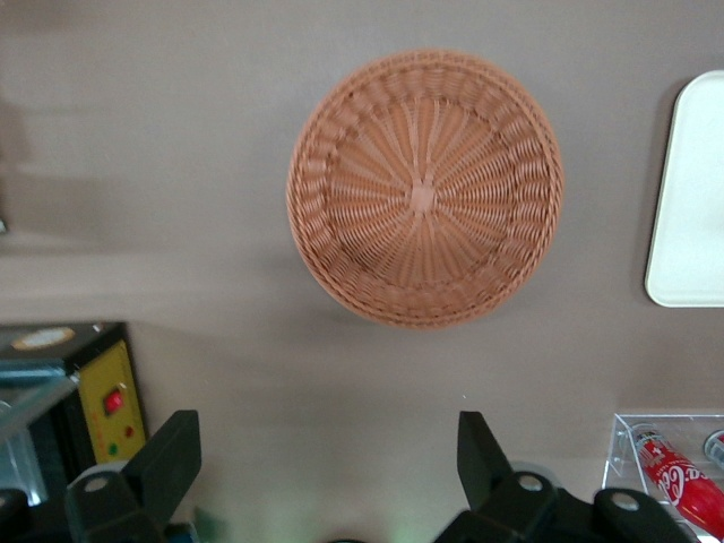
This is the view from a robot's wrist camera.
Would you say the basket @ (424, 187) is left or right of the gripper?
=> right
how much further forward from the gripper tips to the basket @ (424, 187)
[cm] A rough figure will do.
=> 36 centimeters
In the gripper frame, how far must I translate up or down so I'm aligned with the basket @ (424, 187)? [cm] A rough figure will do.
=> up 10 centimeters
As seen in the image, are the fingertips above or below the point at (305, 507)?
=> above
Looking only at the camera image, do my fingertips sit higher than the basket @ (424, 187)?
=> no
